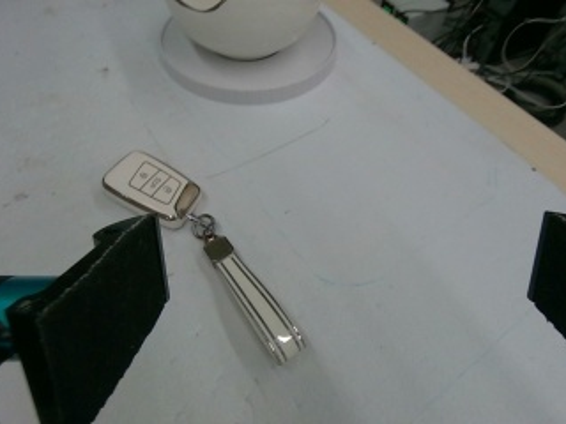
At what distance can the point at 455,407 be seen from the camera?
199mm

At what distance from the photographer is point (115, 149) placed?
0.305 meters

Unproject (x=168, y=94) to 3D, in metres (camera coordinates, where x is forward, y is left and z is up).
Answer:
(0.342, 0.099, 0.103)

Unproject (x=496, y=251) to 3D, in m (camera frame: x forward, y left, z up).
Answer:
(0.252, -0.145, -0.027)

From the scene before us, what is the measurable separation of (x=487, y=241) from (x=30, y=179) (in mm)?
328

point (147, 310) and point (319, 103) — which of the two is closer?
point (147, 310)

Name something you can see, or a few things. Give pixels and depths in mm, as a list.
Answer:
- key fob (151,184): 269 mm
- white eggshell-shaped bowl (241,22): 289 mm

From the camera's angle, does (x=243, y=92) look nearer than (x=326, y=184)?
No

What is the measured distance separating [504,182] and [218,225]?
21.8 cm

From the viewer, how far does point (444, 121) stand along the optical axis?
325mm

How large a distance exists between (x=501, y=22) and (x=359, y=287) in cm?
148.9

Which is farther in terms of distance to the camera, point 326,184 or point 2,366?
point 326,184

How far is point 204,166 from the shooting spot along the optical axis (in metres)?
0.295

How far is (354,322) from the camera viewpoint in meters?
0.226

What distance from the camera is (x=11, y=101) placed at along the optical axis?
335 millimetres

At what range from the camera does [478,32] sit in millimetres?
1412

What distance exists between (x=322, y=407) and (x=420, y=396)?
0.174 ft

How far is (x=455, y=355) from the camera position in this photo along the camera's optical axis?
0.214m
